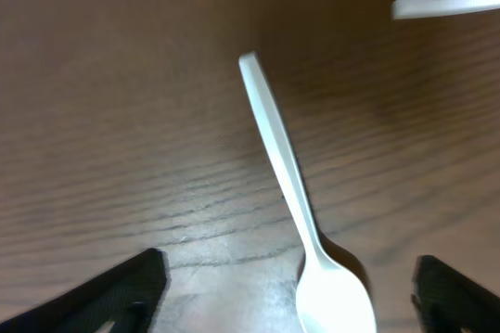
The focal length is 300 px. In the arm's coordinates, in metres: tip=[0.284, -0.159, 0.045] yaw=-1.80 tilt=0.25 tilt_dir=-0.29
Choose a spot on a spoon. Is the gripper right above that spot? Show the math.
Spoon: pixel (333, 304)
Where the gripper would land: (287, 212)
Gap right in the image ≈ 0.025 m
Gap up in the image ≈ -0.050 m
Image right, in the arm's axes = (cos(yaw), sin(yaw)) = (cos(-1.80), sin(-1.80)) = (-0.227, -0.974)
Image up, in the arm's axes = (-sin(yaw), cos(yaw)) = (0.974, -0.227)
Move = gap right × image right + gap up × image up = 0.025 × (-0.227, -0.974) + (-0.050) × (0.974, -0.227) = (-0.054, -0.013) m
Target = tip + move = (0.284, -0.159) + (-0.054, -0.013) = (0.230, -0.172) m
Distance to move = √((-0.054)² + (-0.013)²) = 0.056 m
Lined up (within 0.02 m)? 0.056 ≥ 0.02, so no
